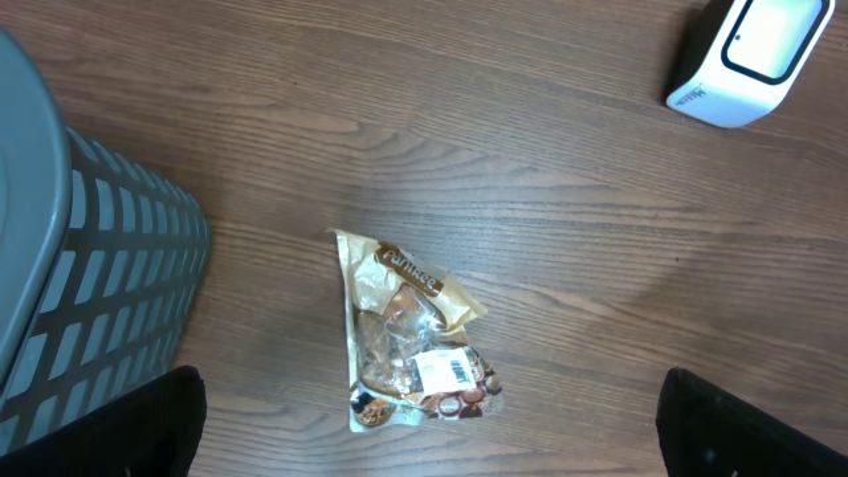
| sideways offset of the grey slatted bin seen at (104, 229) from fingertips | left by 15.9 cm |
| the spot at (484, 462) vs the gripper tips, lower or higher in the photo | lower |
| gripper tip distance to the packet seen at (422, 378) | 31.1 cm |
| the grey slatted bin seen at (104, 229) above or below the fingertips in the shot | above |
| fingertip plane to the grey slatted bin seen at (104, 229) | 12.0 cm |
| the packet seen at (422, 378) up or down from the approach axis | down |
